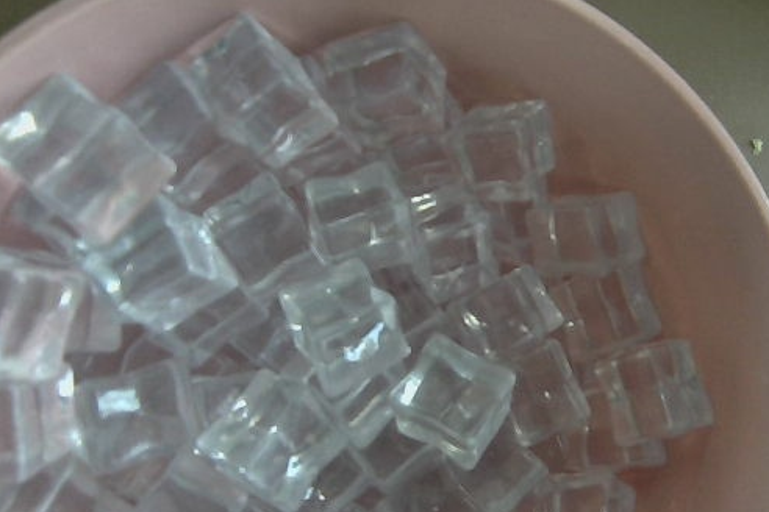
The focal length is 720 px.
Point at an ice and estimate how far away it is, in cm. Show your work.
Position in the image: (452, 400)
Edge pixels: (408, 373), (500, 426)
Apparent size = sqrt((500 - 408)**2 + (426 - 373)**2) = 106 px
Physical size ~ 2.7 cm
Distance = focal length * physical size / apparent size = 720 * 2.7 / 106 = 18.3 cm
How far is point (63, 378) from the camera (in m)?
0.155
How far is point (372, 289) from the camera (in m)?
0.175
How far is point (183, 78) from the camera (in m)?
0.156
